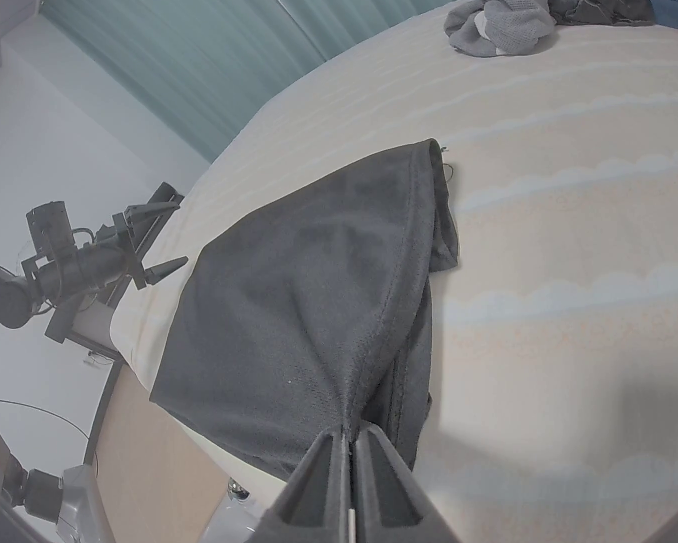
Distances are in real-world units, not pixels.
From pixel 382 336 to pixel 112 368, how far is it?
304.3 cm

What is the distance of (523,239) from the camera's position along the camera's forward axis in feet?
0.39

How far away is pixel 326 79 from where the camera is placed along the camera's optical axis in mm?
700

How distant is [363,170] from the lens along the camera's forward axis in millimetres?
181

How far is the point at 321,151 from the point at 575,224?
12.27 inches

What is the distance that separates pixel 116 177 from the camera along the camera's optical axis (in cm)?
196.1

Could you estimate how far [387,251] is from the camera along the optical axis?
138 mm

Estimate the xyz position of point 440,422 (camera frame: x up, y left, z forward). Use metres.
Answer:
(-0.063, -0.043, 0.094)

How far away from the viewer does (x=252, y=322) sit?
175mm

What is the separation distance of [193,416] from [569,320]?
0.803 ft

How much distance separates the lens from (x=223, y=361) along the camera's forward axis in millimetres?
176

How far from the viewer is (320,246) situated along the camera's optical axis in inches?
6.78

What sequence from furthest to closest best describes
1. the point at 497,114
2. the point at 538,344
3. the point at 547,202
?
the point at 497,114
the point at 547,202
the point at 538,344

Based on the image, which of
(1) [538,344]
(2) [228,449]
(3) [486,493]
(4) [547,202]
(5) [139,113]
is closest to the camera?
(3) [486,493]

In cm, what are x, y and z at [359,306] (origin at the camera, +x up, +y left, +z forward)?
(-1.7, -1.0, 12.7)

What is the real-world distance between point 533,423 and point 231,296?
21.9 cm

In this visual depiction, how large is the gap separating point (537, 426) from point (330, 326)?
0.338ft

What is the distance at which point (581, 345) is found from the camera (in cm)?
7.7

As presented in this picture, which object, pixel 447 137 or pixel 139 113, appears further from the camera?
pixel 139 113

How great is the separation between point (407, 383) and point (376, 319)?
0.03m

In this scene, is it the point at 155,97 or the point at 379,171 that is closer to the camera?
the point at 379,171

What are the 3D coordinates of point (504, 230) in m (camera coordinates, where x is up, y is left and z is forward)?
(0.024, -0.090, 0.127)
